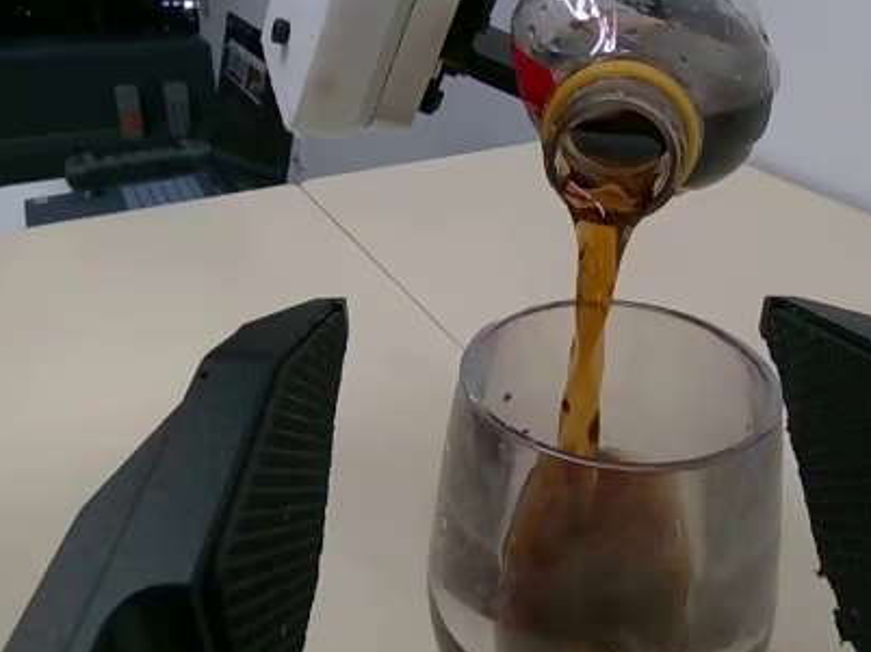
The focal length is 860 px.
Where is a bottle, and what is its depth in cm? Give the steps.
Location: (642, 70)
Endpoints: (516, 58), (767, 120)
Size in pixels = sqrt((767 - 516)^2 + (120 - 58)^2) = 259 px
True size: about 5.1 cm
Distance = focal length * true size / size in pixels = 860 * 5.1 / 259 = 16.9 cm
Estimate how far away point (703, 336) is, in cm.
20.4
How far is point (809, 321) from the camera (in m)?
0.09
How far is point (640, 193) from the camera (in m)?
0.16
